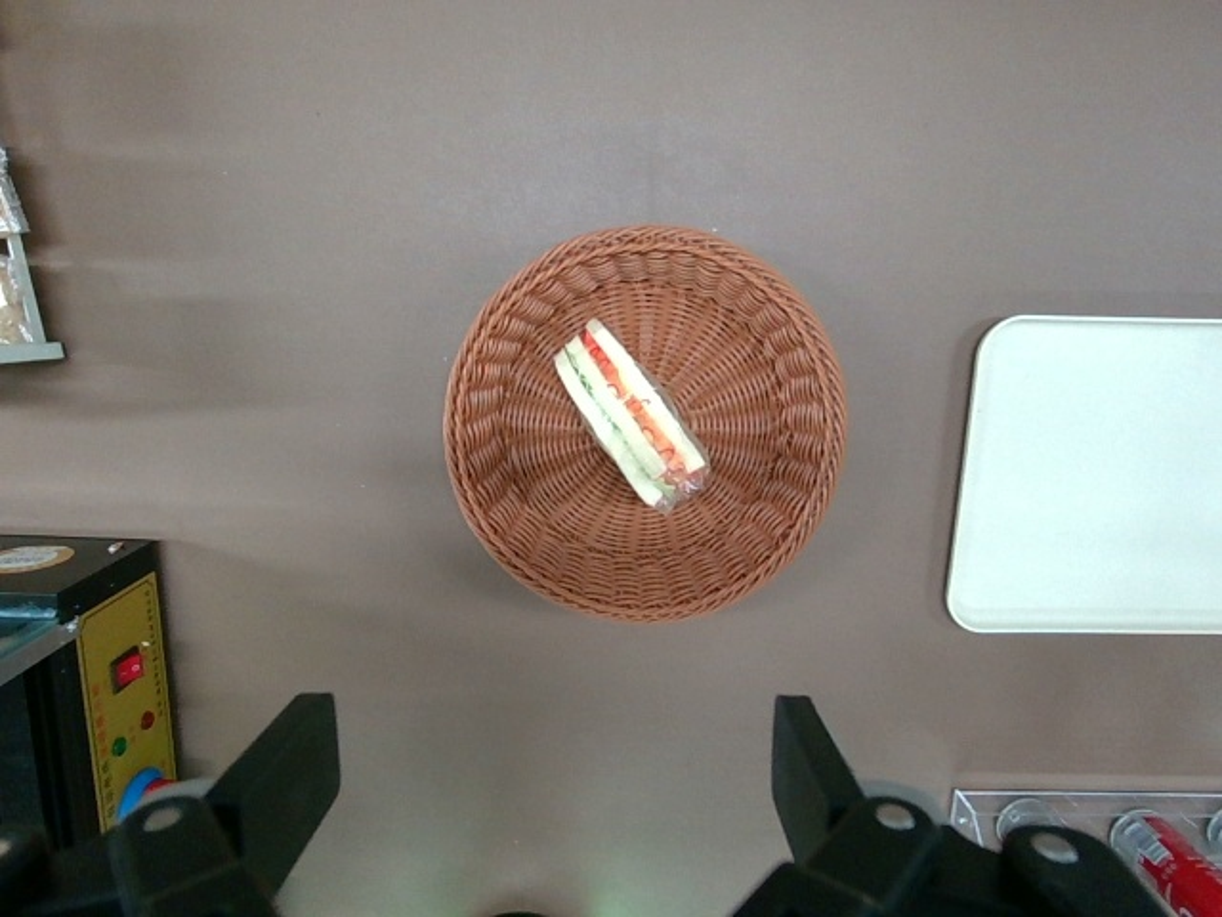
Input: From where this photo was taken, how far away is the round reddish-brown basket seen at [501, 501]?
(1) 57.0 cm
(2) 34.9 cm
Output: (1) 57.0 cm
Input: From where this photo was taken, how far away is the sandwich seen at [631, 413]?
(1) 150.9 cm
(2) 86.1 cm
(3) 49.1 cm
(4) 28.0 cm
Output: (3) 49.1 cm
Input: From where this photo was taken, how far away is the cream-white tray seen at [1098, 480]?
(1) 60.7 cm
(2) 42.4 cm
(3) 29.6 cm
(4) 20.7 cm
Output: (1) 60.7 cm
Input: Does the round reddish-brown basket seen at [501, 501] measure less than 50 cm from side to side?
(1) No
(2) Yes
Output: (2) Yes
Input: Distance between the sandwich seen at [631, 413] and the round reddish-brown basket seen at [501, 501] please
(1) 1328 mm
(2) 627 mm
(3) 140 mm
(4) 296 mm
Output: (3) 140 mm
